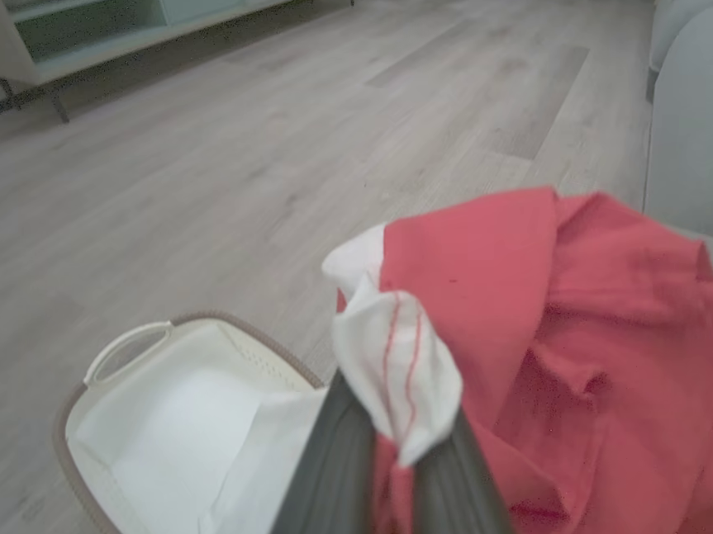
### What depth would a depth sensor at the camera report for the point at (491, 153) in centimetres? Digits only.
114.2

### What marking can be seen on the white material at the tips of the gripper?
It has thin red lines running along it.

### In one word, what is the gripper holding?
Fabric

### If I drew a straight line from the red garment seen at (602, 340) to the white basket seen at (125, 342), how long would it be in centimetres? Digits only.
55.0

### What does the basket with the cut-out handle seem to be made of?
Plastic

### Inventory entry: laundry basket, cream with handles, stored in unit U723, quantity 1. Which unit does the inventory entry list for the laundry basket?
The laundry basket is listed in unit U723.

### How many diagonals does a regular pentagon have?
Five diagonals

